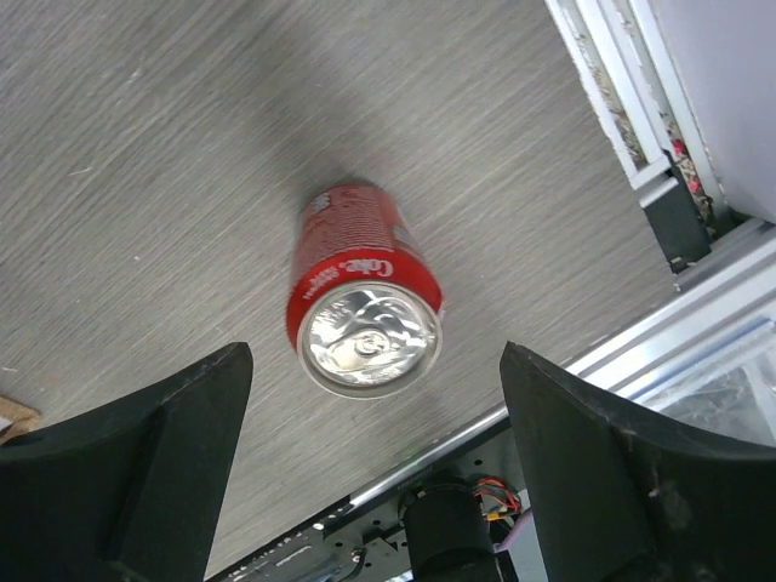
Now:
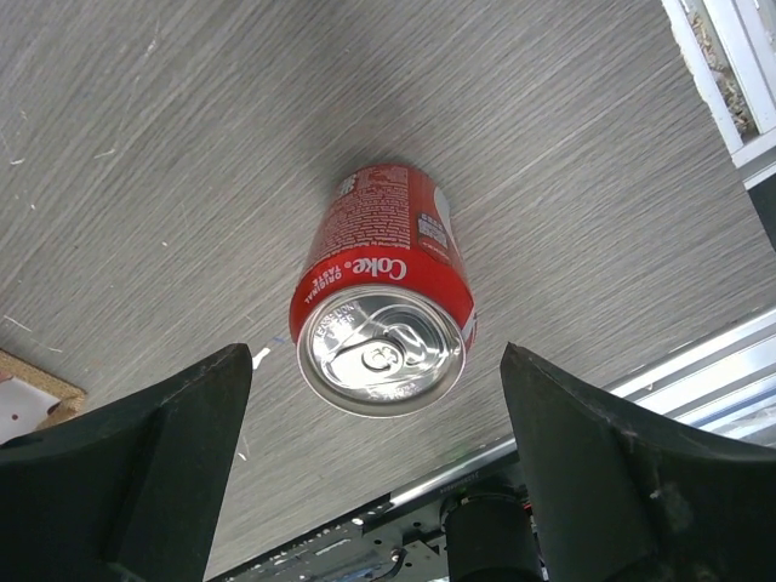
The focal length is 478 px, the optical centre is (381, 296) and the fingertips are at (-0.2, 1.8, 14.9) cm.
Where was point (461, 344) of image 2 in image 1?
[436, 330]
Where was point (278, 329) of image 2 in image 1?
[247, 337]
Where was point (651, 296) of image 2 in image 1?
[574, 297]
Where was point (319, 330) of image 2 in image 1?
[315, 323]
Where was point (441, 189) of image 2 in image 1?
[400, 206]
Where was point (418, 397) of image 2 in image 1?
[401, 377]
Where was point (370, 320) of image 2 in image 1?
[360, 313]
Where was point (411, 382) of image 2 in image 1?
[395, 365]
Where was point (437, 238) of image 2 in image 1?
[409, 244]
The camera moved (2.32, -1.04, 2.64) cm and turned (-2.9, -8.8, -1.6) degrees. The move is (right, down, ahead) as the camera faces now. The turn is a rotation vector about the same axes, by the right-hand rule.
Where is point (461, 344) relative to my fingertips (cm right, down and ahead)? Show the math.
In image 1: (436, 330)
Lens distortion: small
With the camera's turn undone = (436, 330) rotated by (2.9, 8.8, 1.6) degrees = (511, 309)
Shift in x = 511 - 461 = 50 px
Pixels from centre = 511 - 381 = 130 px
Depth = (focal length * move right - pixels from centre * move ahead) / shift = (478 * 2.32 - 130 * 2.64) / 50 = (1108.96 - 343.2) / 50 = 765.76 / 50 = 15.3 cm
Right of the camera = (x - centre x) * depth / focal length = (461 - 381) * 15.3 / 478 = 2.6 cm
Down from the camera = (y - centre y) * depth / focal length = (344 - 296) * 15.3 / 478 = 1.5 cm
From the fingertips = (right, down, depth) - fingertips = (2.6, 1.5, 15.3) - (-0.2, 1.8, 14.9) = (2.8, -0.3, 0.4) cm
If I closed now, would that point be between the fingertips? maybe
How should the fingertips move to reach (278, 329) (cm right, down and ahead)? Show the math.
In image 1: (247, 337)
Lens distortion: small
With the camera's turn undone = (247, 337) rotated by (2.9, 8.8, 1.6) degrees = (323, 309)
Shift in x = 323 - 278 = 45 px
Pixels from centre = 323 - 381 = -58 px
Depth = (focal length * move right - pixels from centre * move ahead) / shift = (478 * 2.32 - (-58) * 2.64) / 45 = (1108.96 - (-153.12)) / 45 = 1262.08 / 45 = 28.0 cm
Right of the camera = (x - centre x) * depth / focal length = (278 - 381) * 28.0 / 478 = -6.0 cm
Down from the camera = (y - centre y) * depth / focal length = (329 - 296) * 28.0 / 478 = 1.9 cm
From the fingertips = (right, down, depth) - fingertips = (-6.0, 1.9, 28.0) - (-0.2, 1.8, 14.9) = (-5.8, 0.1, 13.1) cm
If I closed now, would that point be between the fingertips? no
